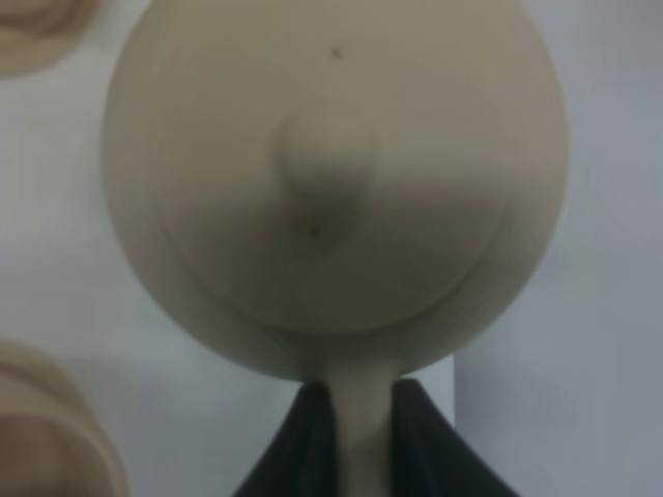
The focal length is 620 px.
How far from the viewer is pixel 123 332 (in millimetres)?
187

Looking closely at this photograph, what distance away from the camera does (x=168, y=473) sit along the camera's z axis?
0.20 meters

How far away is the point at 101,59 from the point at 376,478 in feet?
0.47

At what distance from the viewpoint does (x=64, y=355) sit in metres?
0.17

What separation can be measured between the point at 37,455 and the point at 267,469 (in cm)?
10.4

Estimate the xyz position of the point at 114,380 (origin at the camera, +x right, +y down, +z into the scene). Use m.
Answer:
(-0.063, 0.038, 0.185)

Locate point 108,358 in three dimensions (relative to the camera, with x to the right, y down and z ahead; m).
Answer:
(-0.065, 0.031, 0.184)

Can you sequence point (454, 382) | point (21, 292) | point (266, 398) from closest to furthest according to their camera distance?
point (21, 292) → point (266, 398) → point (454, 382)

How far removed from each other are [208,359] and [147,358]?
22mm

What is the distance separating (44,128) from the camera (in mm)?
172

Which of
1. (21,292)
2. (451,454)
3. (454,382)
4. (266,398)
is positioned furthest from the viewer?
(454,382)

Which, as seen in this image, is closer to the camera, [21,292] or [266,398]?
[21,292]

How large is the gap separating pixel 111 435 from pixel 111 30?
4.66 inches

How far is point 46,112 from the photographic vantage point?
0.567ft

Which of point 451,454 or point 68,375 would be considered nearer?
point 451,454

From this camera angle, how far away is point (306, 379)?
11.8 centimetres

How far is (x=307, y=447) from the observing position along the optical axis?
91 mm

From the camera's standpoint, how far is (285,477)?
8.4 centimetres

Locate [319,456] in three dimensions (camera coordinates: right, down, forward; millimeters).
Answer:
(-1, 29, 89)

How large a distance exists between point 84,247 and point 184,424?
0.213 ft

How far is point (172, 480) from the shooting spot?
197 millimetres
